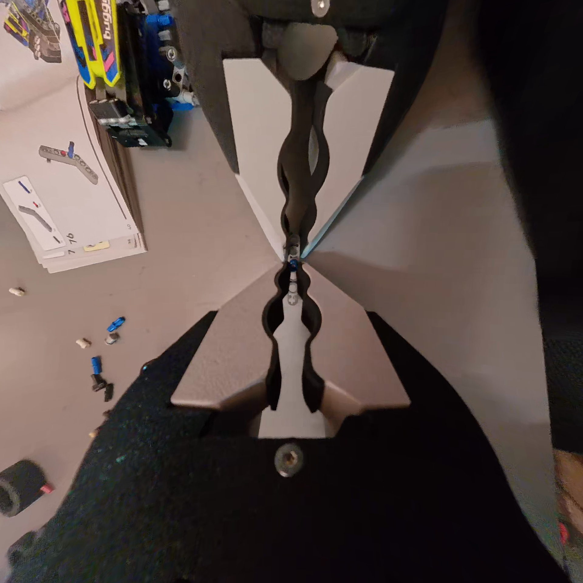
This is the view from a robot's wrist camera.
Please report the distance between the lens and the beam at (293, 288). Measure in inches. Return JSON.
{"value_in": 5}
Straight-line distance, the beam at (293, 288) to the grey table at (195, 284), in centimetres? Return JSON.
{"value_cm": 10}
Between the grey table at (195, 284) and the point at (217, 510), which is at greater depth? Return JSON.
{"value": "grey table at (195, 284)"}
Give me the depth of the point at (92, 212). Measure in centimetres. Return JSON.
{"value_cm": 19}
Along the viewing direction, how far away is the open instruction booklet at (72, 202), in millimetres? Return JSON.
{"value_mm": 191}
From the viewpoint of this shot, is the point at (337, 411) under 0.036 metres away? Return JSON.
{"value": false}
